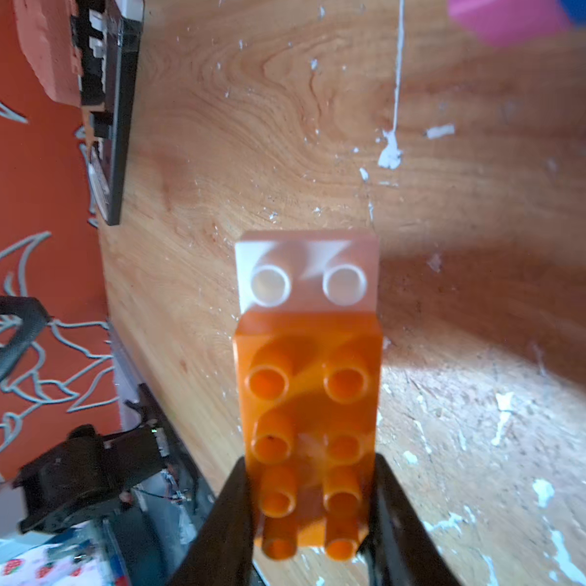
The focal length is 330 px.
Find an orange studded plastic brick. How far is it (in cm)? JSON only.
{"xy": [309, 359], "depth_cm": 7.1}
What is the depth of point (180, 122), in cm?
27.0
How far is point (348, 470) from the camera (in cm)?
7.8
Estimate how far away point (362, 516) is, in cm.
8.2
